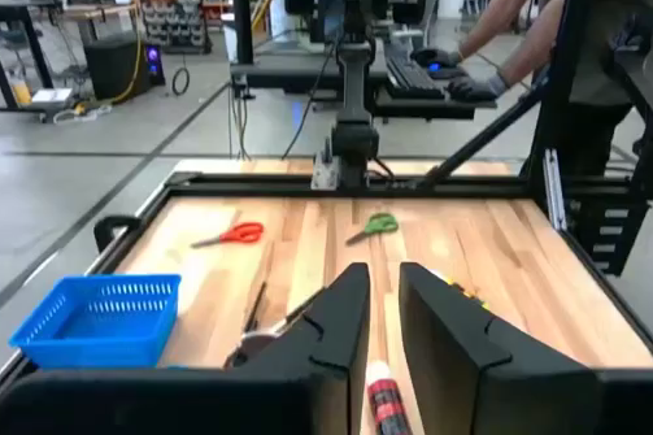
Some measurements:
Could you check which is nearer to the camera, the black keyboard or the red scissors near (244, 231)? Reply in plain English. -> The red scissors is closer.
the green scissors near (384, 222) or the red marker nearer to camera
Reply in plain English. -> I'd say the red marker.
